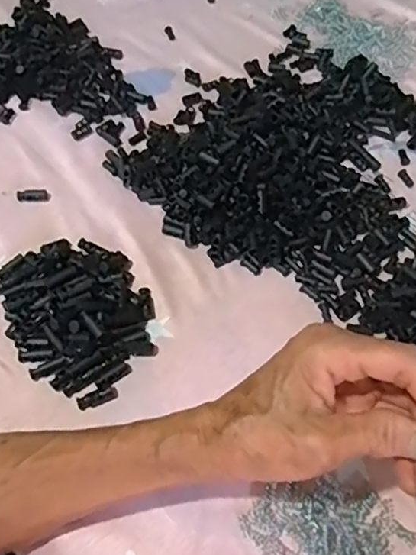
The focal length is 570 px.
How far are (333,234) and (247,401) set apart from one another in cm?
21.4

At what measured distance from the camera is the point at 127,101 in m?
0.542

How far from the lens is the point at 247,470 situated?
27.2cm

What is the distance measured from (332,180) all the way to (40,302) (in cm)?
25.8

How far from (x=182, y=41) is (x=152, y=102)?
109mm

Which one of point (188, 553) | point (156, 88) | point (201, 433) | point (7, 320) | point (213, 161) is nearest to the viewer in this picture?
point (201, 433)

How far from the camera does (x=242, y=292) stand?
433mm

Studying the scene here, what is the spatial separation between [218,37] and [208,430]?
462 millimetres

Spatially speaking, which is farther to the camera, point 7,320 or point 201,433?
point 7,320

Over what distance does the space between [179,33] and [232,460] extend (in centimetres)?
48.9

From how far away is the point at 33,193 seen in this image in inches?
18.85

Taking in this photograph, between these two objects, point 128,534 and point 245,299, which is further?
point 245,299

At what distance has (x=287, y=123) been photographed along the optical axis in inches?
19.50

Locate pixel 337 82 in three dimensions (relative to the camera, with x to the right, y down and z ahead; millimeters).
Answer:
(129, -193, 551)

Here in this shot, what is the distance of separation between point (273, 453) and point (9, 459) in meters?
0.151

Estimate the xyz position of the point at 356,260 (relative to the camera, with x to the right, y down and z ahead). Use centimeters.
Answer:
(11.6, -1.4, 44.0)

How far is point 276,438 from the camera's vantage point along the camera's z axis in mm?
263

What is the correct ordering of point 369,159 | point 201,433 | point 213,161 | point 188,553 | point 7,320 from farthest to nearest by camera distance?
point 369,159, point 213,161, point 7,320, point 188,553, point 201,433

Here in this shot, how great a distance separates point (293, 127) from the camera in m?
0.495

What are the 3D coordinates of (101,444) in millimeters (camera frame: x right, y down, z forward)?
(-56, 88, 306)

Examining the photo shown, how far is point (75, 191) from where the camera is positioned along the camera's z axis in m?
0.483

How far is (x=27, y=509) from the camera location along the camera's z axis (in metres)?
0.315

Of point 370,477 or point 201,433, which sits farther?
point 370,477
